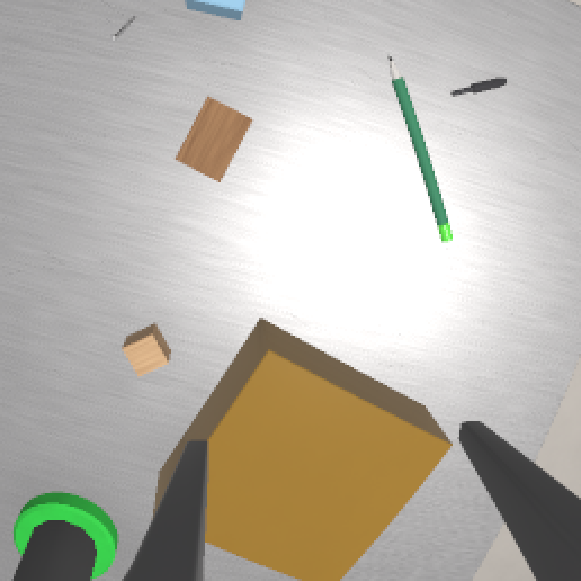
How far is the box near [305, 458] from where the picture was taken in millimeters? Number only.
403
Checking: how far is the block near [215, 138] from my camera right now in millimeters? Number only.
360
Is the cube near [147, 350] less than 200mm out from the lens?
no
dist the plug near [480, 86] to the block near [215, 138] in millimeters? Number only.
200
